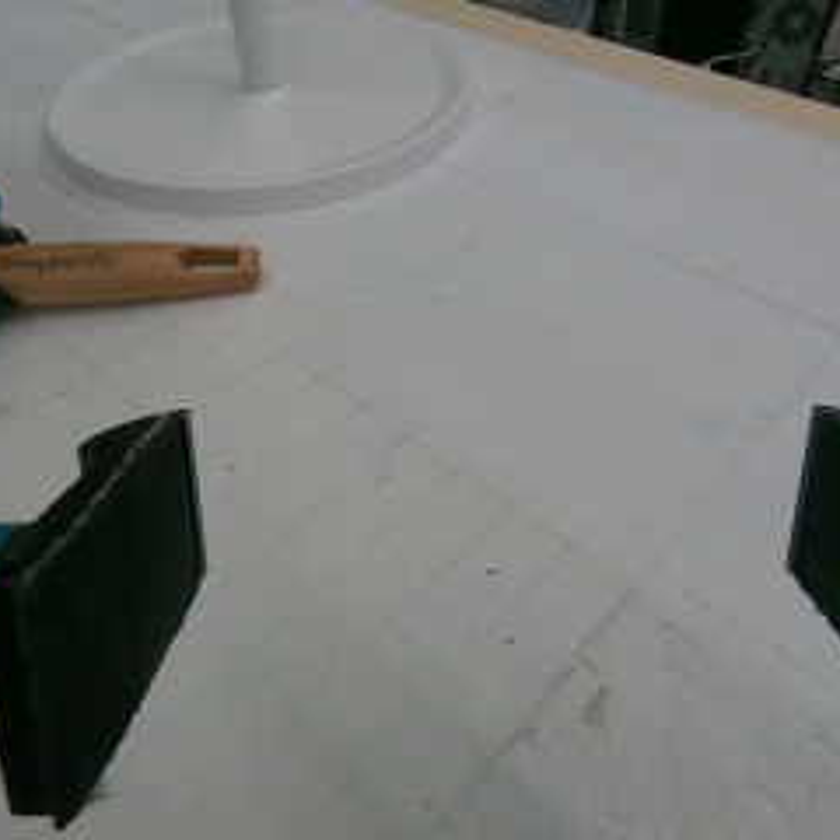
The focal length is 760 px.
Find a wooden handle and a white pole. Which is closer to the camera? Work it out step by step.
Wooden handle: at (64, 271), depth ≈ 26.9 cm
White pole: at (253, 61), depth ≈ 37.2 cm
Depths: 26.9 < 37.2
Closer to the camera: wooden handle
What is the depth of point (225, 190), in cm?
31.7
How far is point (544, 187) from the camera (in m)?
0.329
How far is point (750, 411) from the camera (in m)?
0.233
